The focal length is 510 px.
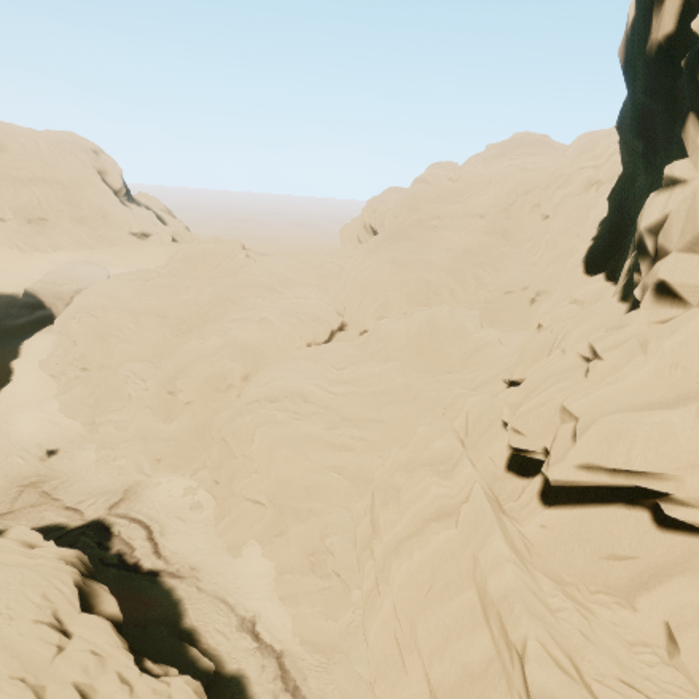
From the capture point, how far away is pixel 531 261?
1570 inches

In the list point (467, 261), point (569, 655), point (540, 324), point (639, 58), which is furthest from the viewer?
point (467, 261)

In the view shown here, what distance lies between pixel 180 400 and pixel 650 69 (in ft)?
126

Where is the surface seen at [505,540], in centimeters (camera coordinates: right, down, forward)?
(283, 342, 891)

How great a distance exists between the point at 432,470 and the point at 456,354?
20720mm

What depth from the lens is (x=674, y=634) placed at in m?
7.90

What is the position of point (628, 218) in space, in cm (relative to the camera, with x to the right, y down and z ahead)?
(859, -402, 1480)

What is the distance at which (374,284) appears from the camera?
134 ft

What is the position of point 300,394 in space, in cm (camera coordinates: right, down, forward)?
(-293, 278, 3255)

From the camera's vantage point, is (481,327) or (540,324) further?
(481,327)

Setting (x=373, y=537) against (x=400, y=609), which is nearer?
(x=400, y=609)

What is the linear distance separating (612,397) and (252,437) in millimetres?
26496

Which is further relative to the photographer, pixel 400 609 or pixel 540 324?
pixel 540 324

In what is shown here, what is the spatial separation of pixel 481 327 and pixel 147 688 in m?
25.4

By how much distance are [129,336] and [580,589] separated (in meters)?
46.1

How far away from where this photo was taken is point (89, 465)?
42476 millimetres

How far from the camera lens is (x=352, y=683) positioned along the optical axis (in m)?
23.6

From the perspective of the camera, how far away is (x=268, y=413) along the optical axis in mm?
32404

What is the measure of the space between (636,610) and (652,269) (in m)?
6.32

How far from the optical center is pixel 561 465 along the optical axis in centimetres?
816

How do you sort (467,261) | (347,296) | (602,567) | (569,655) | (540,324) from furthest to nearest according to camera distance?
(347,296) → (467,261) → (540,324) → (602,567) → (569,655)

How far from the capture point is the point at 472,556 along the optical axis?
377 inches

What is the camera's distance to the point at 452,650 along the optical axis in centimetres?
929
